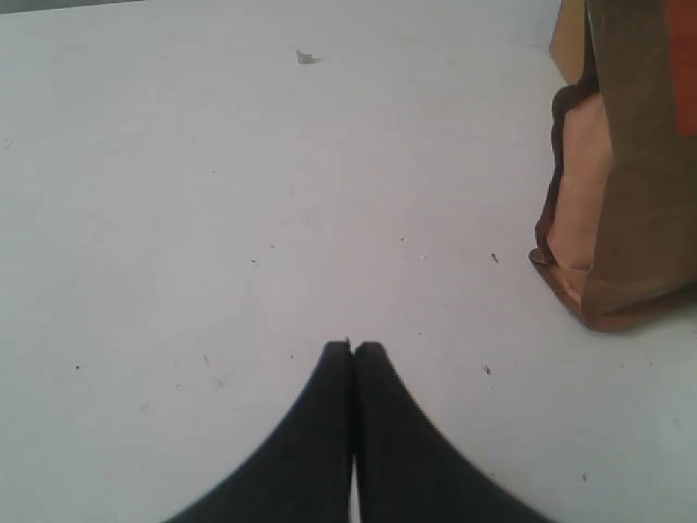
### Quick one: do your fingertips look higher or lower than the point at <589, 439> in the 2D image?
higher

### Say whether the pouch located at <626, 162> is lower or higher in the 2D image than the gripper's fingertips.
higher

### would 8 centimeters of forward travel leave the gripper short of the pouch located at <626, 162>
yes

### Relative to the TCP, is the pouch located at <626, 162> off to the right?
yes

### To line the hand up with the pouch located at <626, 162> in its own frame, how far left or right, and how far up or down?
10.8 centimeters to the right, 2.5 centimeters up

